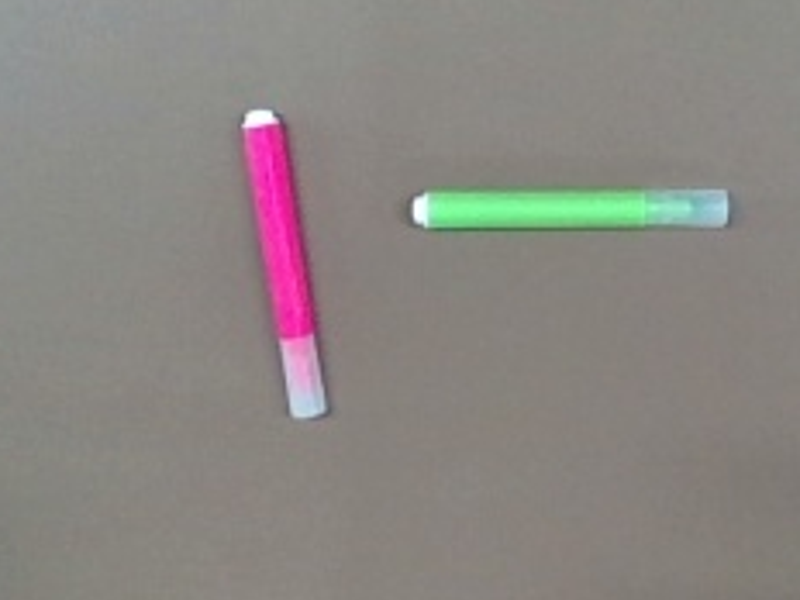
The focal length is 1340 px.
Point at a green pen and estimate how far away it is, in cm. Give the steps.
Pixel: (439, 212)
Opposite edges: (412, 210), (729, 210)
Apparent size = 729 - 412 = 317 px
True size ≈ 13.5 cm
Depth = focal length · true size / apparent size = 1340 · 13.5 / 317 = 57.1 cm
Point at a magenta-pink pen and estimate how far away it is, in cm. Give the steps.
Pixel: (263, 129)
Opposite edges: (260, 110), (308, 417)
Apparent size = √((308 - 260)² + (417 - 110)²) = 311 px
True size ≈ 13.3 cm
Depth = focal length · true size / apparent size = 1340 · 13.3 / 311 = 57.3 cm
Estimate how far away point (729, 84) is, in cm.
56.1
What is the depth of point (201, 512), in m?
0.602
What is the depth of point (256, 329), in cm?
58.6
